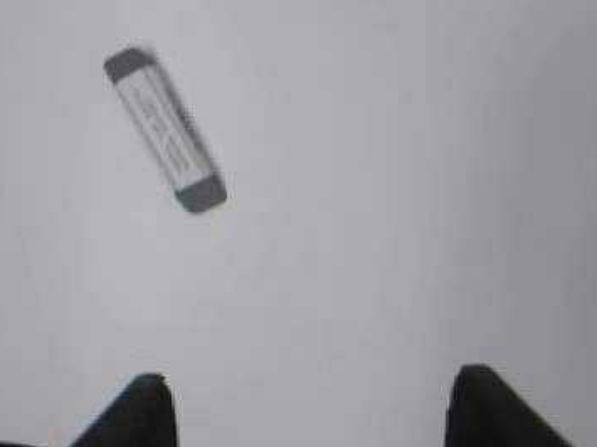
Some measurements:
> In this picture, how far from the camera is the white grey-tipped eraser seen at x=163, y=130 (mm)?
298 mm
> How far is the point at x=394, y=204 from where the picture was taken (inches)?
12.0 in
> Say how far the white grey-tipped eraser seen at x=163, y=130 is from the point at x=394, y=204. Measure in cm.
8.8 cm
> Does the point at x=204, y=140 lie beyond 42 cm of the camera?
No
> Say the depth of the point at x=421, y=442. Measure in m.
0.320 m
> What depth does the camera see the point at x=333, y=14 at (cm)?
29.4 cm
